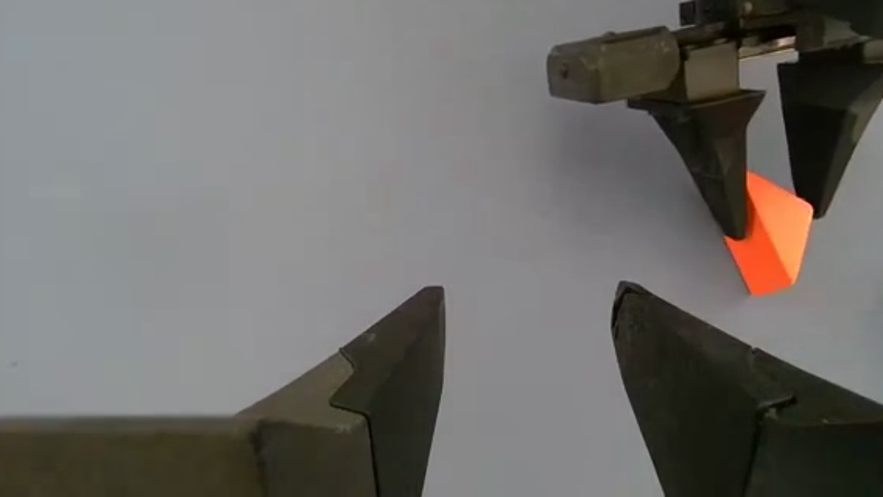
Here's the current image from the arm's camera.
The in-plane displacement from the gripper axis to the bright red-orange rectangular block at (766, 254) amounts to 115mm to the right and 34mm down.
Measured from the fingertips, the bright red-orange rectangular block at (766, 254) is 161mm away.
